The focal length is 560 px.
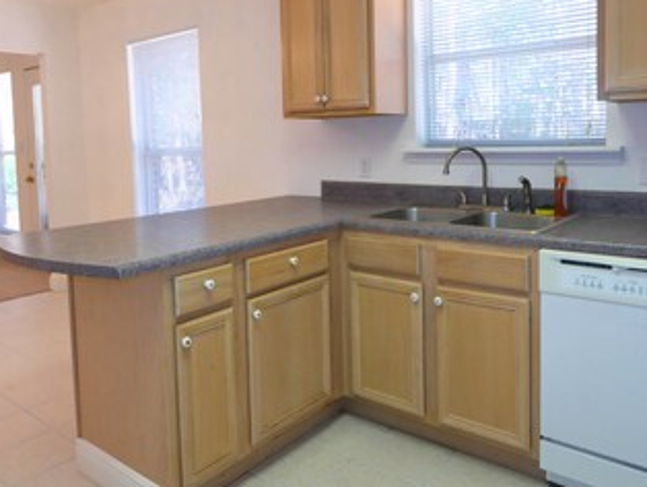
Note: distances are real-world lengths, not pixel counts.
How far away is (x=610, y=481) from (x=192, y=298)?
1.51m

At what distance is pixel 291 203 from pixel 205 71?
1.33 metres

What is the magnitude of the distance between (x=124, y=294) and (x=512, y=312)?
1.37 meters

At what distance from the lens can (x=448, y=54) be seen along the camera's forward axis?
2.72 meters

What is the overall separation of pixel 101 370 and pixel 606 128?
2.22 m

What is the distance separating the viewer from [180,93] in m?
4.09

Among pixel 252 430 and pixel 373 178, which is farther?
pixel 373 178

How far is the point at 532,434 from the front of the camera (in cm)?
214

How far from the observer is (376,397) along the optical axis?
8.34ft

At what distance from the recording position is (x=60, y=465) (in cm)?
239

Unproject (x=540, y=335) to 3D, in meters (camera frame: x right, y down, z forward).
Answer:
(0.76, 0.30, 2.03)

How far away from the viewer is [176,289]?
6.12ft

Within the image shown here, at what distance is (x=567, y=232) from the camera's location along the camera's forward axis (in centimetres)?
204

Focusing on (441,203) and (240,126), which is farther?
(240,126)

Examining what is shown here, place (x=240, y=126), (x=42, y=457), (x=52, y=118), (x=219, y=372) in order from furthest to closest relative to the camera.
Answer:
(x=52, y=118)
(x=240, y=126)
(x=42, y=457)
(x=219, y=372)

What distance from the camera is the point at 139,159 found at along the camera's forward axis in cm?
445

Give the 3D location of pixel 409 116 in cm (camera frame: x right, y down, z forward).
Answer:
(45, -68, 287)

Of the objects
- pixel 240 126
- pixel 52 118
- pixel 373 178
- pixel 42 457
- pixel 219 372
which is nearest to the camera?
pixel 219 372

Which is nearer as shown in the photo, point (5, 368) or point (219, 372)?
point (219, 372)

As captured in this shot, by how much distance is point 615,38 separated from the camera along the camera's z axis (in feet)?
6.39

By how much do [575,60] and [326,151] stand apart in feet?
4.65

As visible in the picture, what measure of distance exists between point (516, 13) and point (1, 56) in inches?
224

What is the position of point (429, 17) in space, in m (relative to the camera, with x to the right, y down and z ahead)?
(0.54, -1.16, 2.75)
